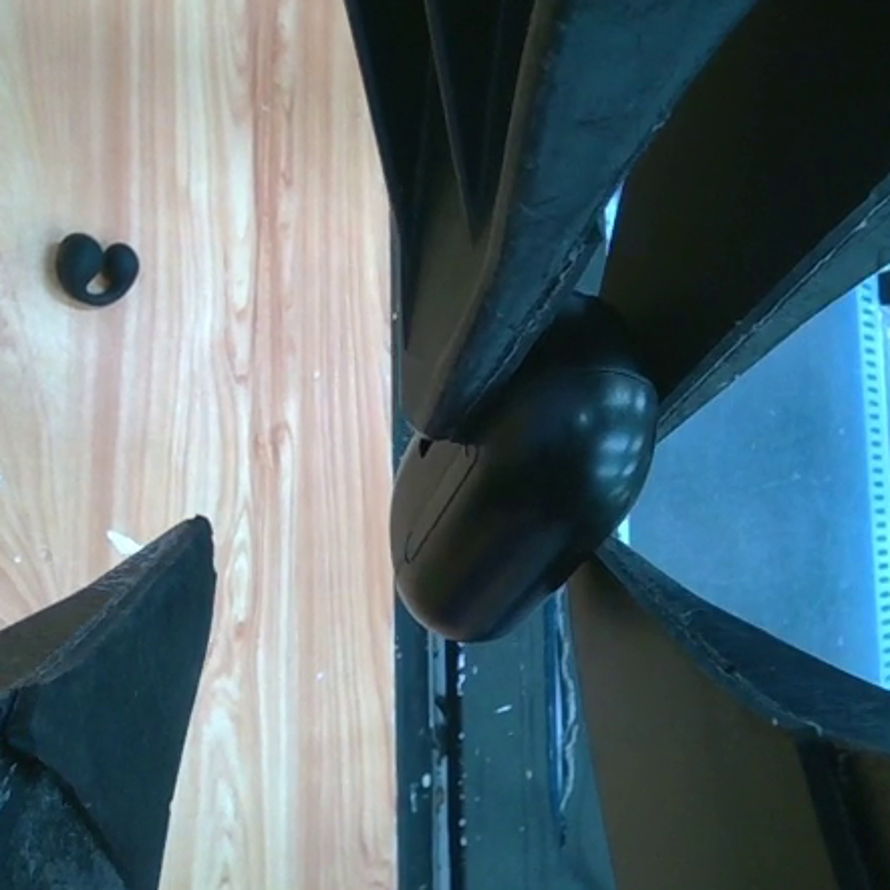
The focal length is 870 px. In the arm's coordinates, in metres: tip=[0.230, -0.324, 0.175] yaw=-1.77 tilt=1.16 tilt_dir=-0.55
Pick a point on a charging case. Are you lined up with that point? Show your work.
Charging case: at (524, 484)
Where the gripper would land if it went straight down: (387, 543)
Offset right in the picture: about -0.007 m, ignoring height (the point only appears right of the landing spot because of the viewpoint)
Offset up in the picture: about 0.007 m
Picture right, in the arm's axes = (cos(yaw), sin(yaw)) = (cos(-1.77), sin(-1.77)) = (-0.198, -0.980)
Picture up, in the arm's axes = (-sin(yaw), cos(yaw)) = (0.980, -0.198)
Move = offset right * picture right + offset up * picture up = -0.007 * (-0.198, -0.980) + 0.007 * (0.980, -0.198) = (0.008, 0.005) m
Target = tip + move = (0.230, -0.324) + (0.008, 0.005) = (0.238, -0.319) m
Length of the move = sqrt(0.008^2 + 0.005^2) = 0.009 m
Lined up (within 0.02 m)? 0.009 < 0.02, so yes
